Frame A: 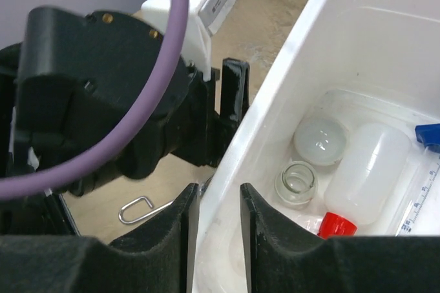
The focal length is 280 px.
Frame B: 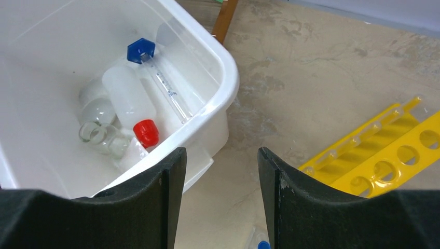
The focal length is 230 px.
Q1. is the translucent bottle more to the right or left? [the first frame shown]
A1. right

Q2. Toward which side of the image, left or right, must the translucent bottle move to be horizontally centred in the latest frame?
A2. right

